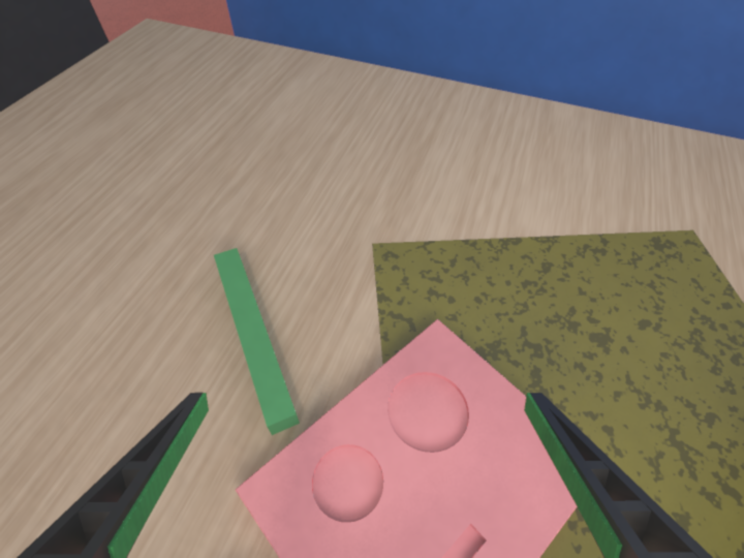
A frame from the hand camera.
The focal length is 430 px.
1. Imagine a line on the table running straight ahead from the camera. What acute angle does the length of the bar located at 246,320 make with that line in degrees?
26
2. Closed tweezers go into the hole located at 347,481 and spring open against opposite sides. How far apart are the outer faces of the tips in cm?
3.2
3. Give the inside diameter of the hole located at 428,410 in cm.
4.0
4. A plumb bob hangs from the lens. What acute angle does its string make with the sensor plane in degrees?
54
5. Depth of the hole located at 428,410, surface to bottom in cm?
0.3
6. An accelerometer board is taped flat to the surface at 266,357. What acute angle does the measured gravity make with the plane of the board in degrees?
90
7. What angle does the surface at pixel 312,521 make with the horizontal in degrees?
0
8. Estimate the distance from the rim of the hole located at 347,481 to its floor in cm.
0.4
